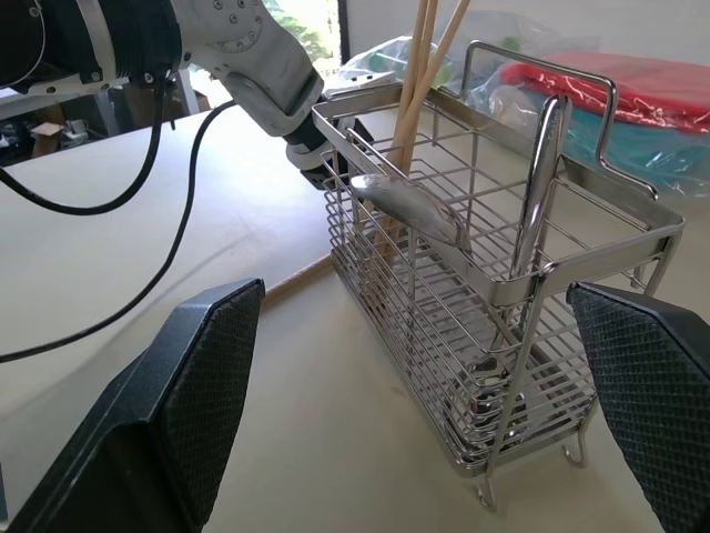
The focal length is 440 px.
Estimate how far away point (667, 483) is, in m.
0.068
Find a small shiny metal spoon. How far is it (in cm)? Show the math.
Pixel: (407, 202)
Opposite edges: (358, 175), (467, 234)
Size in the image = √((467 - 358)² + (234 - 175)²) = 124 px
Real size ≈ 4.8 cm
Depth = focal length × real size / size in the image = 440 × 4.8 / 124 = 17.0 cm
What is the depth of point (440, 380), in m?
0.255
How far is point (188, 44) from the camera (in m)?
0.265
